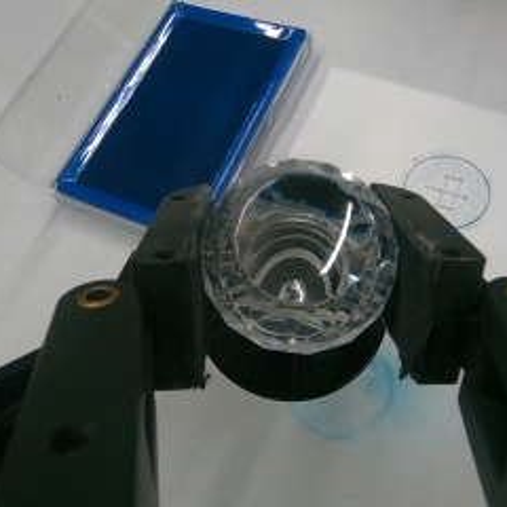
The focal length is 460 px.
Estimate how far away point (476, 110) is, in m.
0.233
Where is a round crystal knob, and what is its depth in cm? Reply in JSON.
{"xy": [298, 231], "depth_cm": 10.7}
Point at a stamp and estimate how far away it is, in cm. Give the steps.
Location: (444, 178)
Endpoints: (417, 158), (484, 210)
Span in pixels = √((484 - 417)² + (210 - 158)²) = 85 px
Real span ≈ 4.0 cm
Distance = focal length · real span / span in pixels = 460 · 4.0 / 85 = 21.6 cm
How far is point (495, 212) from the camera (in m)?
0.212
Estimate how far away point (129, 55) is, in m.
0.278
